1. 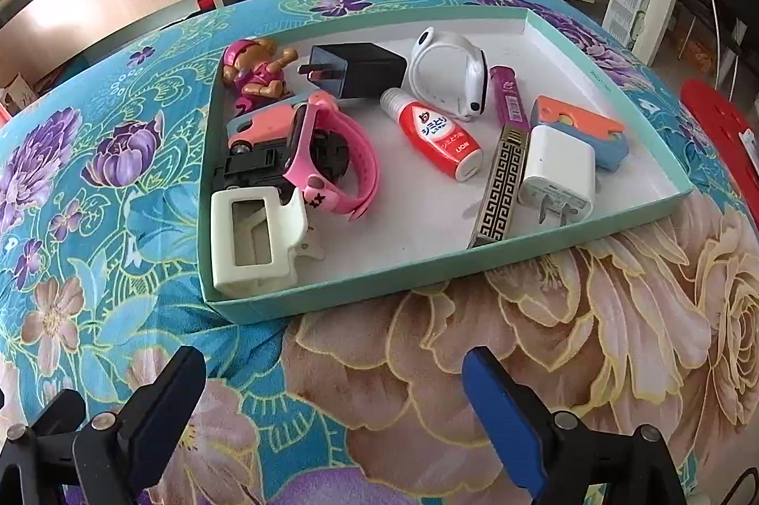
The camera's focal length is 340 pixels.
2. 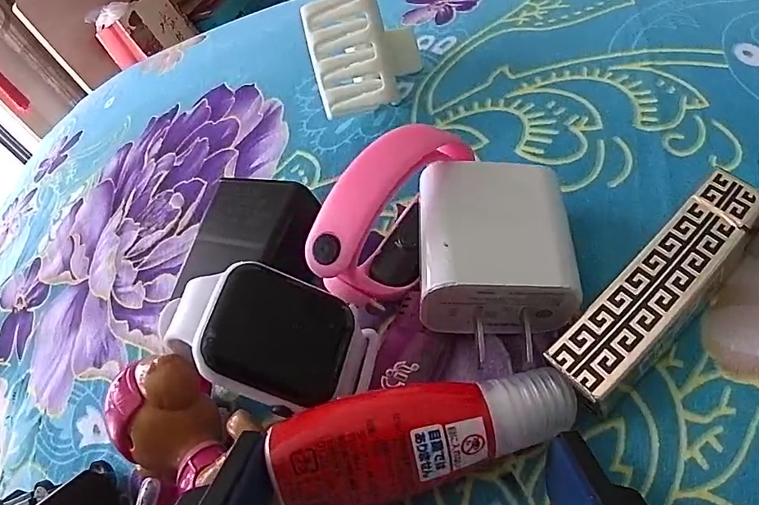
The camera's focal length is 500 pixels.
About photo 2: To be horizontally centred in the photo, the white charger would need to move left.
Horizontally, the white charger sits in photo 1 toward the right.
